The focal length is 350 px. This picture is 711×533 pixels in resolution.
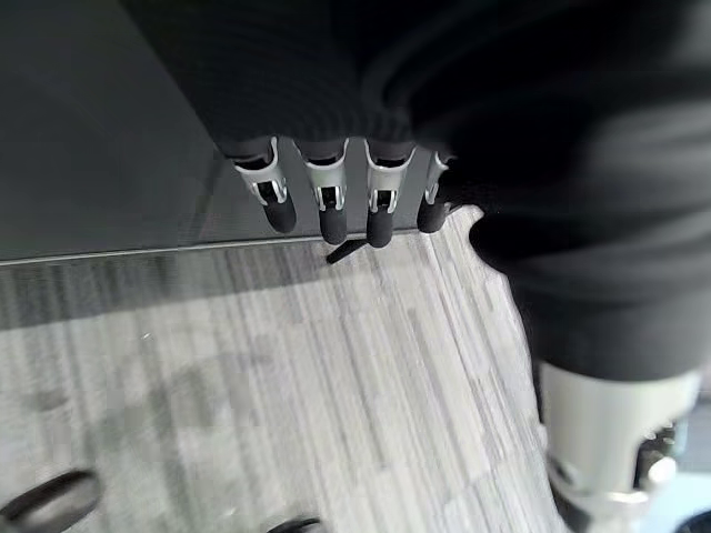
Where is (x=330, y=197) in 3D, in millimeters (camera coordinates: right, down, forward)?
(-13, -38, 143)

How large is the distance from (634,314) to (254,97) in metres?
0.087

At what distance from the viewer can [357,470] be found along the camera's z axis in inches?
27.77

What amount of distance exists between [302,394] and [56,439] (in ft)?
1.202

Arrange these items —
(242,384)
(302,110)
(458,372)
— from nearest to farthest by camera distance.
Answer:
(302,110)
(242,384)
(458,372)

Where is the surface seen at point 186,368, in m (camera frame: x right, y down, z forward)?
(-0.293, 0.132, 0.578)

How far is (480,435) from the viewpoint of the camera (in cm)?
94.6

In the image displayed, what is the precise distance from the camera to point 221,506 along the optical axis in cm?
55.5

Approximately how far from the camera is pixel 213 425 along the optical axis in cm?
57.9

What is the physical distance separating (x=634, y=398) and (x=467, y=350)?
984mm

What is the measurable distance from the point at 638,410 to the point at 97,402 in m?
0.629

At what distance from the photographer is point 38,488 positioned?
1.440ft

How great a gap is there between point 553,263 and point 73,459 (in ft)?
2.086

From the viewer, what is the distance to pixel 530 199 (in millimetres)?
64

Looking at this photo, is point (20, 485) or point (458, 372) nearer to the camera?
point (20, 485)

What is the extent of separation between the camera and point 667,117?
1.88 inches

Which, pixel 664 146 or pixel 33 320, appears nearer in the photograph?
pixel 664 146

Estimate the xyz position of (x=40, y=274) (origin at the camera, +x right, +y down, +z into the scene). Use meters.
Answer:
(-0.466, -0.021, 0.500)

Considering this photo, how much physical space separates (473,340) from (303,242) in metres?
0.595

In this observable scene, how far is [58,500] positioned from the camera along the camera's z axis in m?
0.441

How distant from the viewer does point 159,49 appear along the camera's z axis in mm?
62

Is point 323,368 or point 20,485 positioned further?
point 323,368

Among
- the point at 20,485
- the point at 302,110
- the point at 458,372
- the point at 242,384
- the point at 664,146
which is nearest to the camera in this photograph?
the point at 664,146
